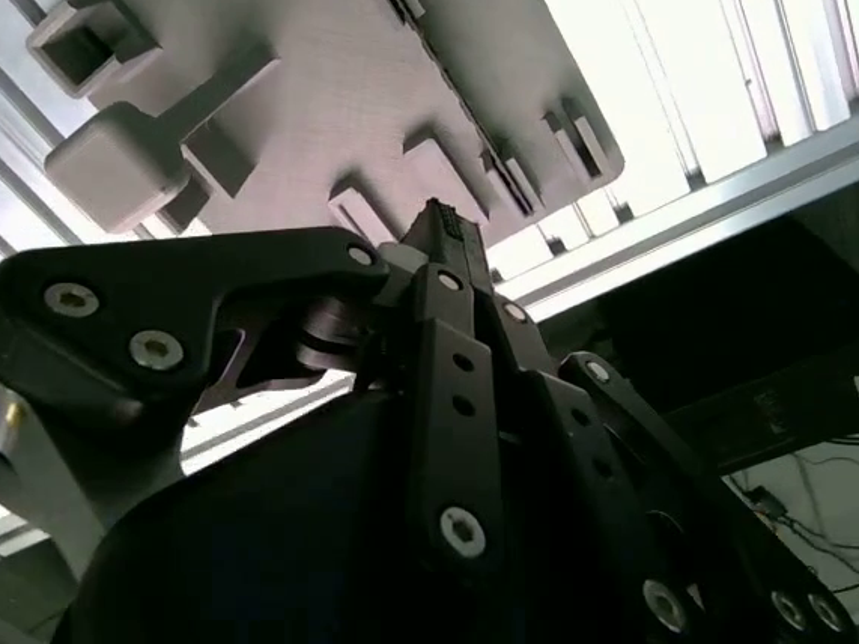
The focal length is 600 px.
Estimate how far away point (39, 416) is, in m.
0.071
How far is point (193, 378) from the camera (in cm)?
7.3
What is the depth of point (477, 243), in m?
0.152
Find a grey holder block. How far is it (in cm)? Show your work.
Position in the image: (89, 42)
Opposite edges: (53, 77), (128, 12)
Size in pixels = sqrt((128 - 53)^2 + (77 - 12)^2) = 99 px
Real size ≈ 4.5 cm
Depth = focal length * real size / size in pixels = 600 * 4.5 / 99 = 27.3 cm
